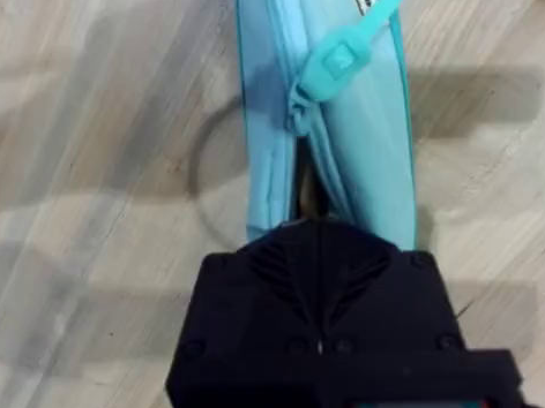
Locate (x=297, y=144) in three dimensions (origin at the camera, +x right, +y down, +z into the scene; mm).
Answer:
(11, -27, 190)

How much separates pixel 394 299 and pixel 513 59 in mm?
164

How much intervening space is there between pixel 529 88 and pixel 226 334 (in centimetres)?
20.9

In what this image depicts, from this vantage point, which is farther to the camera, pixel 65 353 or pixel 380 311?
pixel 65 353

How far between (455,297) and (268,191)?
159 millimetres

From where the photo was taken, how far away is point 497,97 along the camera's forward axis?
0.228 meters

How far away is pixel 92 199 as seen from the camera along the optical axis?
0.308 metres

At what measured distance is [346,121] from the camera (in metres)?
0.179

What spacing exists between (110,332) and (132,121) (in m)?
0.168

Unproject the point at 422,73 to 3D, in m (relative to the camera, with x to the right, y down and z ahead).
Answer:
(0.085, -0.075, 0.233)

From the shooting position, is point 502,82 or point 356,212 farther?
point 502,82

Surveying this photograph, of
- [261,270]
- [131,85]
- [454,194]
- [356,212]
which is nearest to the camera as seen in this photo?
[261,270]

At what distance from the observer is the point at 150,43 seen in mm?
264

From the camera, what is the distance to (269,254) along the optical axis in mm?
169

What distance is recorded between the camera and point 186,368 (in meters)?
0.122

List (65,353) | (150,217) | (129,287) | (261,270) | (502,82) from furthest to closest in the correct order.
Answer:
(65,353) → (129,287) → (150,217) → (502,82) → (261,270)

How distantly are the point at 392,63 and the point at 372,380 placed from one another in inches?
5.49

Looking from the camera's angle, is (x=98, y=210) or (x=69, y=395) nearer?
(x=98, y=210)

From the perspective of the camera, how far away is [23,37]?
0.281m

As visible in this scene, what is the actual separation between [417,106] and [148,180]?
18.0 cm

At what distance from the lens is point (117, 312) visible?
0.335 m

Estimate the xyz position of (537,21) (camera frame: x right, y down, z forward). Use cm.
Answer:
(14.2, -9.8, 21.2)

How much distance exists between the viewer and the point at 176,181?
289 mm
